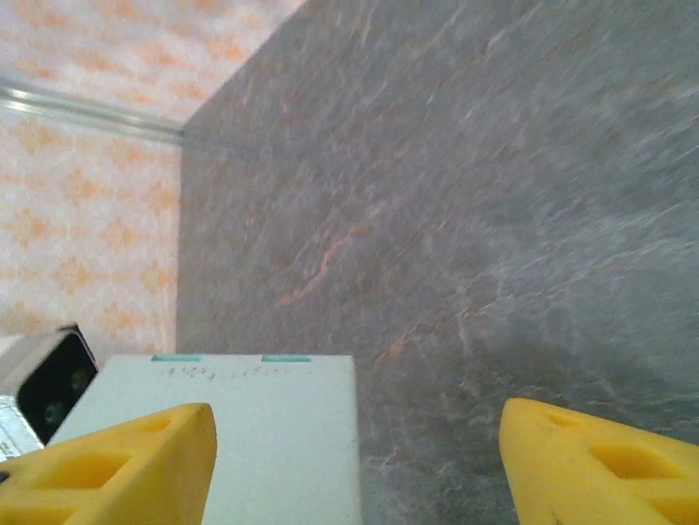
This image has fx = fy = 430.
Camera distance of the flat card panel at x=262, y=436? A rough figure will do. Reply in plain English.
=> Estimated at 14 cm.
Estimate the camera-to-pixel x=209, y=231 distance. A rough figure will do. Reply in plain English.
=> 63 cm or so.
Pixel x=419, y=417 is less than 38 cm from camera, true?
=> yes
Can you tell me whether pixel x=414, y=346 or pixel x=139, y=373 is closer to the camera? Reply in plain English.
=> Should be pixel x=139, y=373.
